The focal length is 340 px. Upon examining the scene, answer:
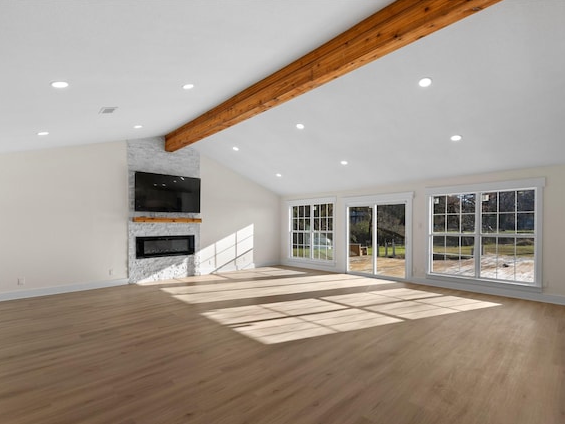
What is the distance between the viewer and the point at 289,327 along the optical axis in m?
4.37

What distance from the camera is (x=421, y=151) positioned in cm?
615

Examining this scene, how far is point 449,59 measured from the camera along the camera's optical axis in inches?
150

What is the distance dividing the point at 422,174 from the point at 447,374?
192 inches

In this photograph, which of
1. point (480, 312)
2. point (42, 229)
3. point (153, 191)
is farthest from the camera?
point (153, 191)

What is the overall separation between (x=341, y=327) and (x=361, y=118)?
127 inches

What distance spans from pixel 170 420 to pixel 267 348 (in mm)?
1458

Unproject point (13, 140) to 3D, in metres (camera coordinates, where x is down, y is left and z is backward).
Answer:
(-1.09, 4.09, -5.15)

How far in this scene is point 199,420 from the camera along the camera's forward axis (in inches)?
92.3

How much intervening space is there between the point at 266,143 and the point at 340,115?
88.0 inches

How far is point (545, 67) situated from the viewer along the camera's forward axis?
3659 mm

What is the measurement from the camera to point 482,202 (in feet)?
22.0

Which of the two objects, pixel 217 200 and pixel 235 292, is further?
pixel 217 200

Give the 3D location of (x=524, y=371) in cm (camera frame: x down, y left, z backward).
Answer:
(146, -221, -311)

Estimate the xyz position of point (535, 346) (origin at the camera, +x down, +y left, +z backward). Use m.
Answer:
(1.48, -2.78, -3.74)

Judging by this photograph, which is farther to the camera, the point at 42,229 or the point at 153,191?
the point at 153,191

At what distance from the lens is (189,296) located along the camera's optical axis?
20.4 feet

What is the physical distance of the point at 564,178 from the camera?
18.7 feet

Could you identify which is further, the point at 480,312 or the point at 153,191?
the point at 153,191

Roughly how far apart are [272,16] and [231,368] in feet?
10.3

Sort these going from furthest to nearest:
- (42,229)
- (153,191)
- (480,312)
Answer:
(153,191), (42,229), (480,312)

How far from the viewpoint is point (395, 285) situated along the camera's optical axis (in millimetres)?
7270

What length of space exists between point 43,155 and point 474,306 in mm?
8086
